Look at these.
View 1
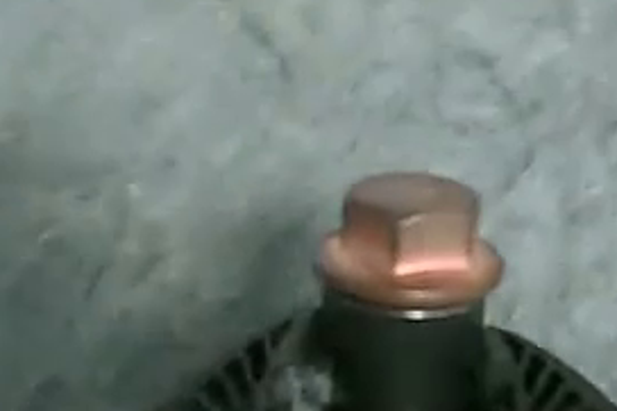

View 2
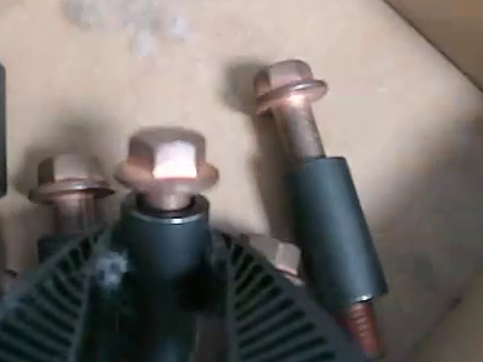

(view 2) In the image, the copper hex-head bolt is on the left.
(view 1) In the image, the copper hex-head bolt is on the right.
